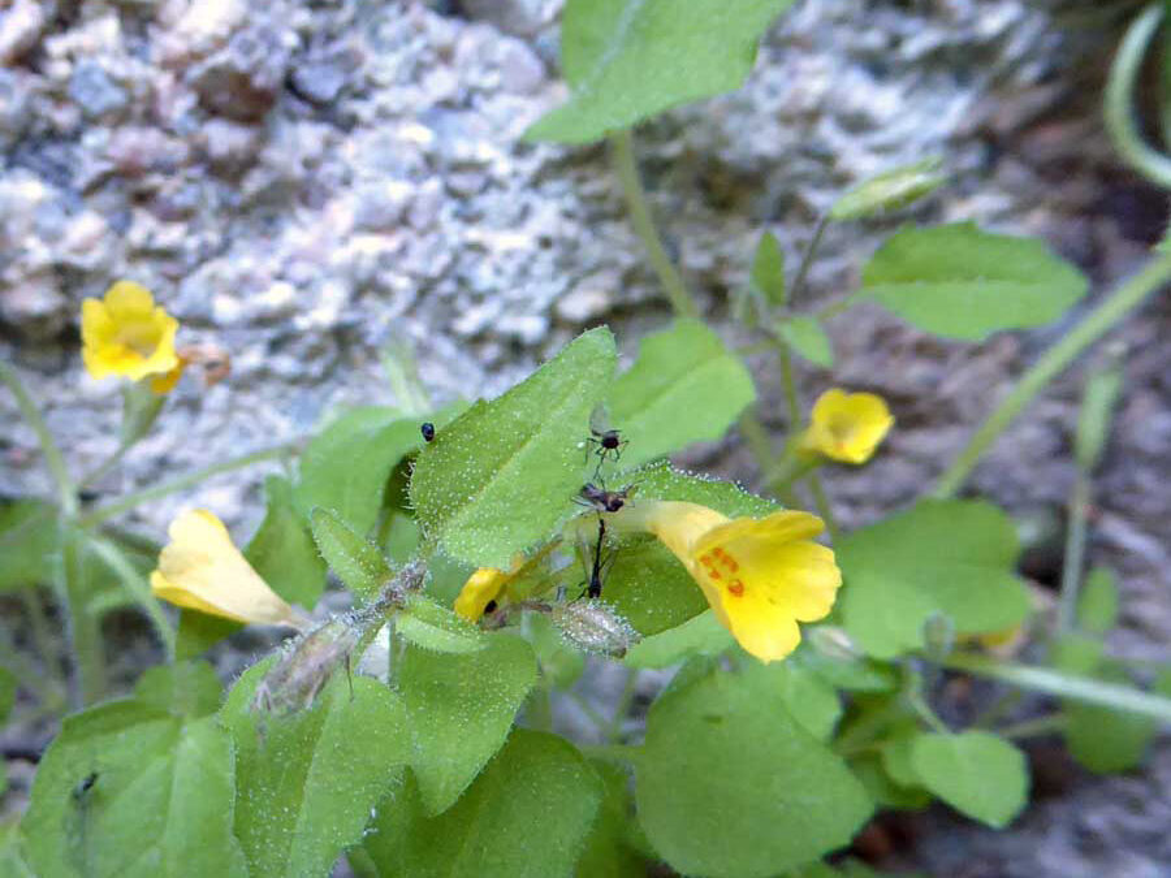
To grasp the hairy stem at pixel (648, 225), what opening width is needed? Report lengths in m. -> 0.002 metres
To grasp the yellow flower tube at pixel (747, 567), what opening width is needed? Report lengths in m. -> 0.010 metres
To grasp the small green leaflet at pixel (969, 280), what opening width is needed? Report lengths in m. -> 0.013 metres
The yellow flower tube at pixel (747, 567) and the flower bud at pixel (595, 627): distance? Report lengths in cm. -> 1.6 centimetres
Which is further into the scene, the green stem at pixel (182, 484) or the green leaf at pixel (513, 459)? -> The green stem
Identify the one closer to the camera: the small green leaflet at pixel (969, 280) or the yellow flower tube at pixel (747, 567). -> The yellow flower tube
